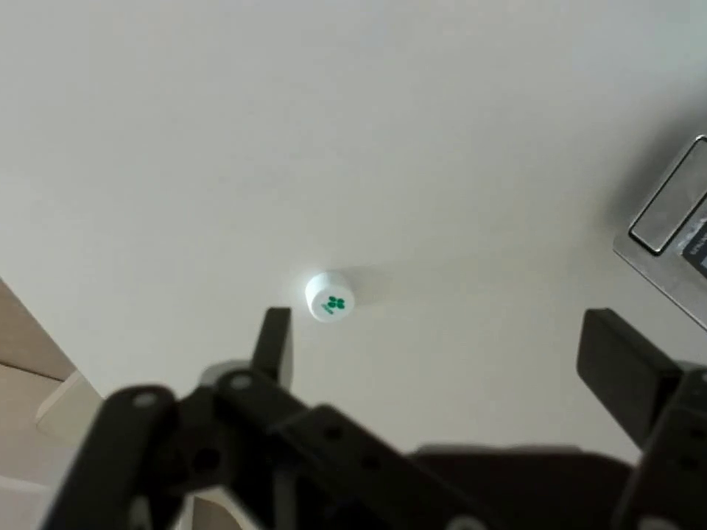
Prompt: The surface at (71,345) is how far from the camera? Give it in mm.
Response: 332 millimetres

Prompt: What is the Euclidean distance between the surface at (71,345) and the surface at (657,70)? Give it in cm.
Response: 38.3 centimetres

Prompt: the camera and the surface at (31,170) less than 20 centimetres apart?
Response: No

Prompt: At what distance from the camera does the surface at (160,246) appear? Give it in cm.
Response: 31.0 centimetres

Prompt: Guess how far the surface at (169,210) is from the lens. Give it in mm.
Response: 299 millimetres

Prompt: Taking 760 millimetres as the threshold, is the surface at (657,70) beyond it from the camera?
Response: No

